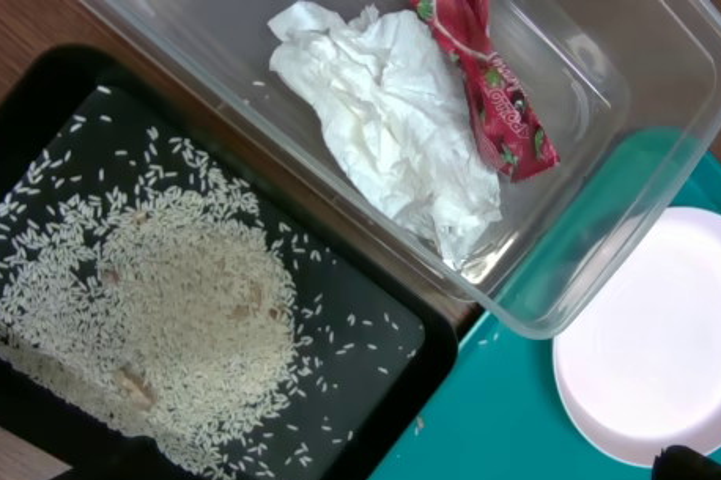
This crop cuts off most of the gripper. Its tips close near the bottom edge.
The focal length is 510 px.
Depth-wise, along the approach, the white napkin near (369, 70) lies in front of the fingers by 9.4 in.
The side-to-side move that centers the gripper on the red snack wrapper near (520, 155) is 2.4 in right.
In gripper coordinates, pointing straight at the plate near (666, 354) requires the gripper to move down.
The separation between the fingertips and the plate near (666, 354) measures 13.5 in.
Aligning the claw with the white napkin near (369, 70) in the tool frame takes 0.9 in left and 2.1 in up.
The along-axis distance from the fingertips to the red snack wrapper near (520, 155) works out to 8.7 in.
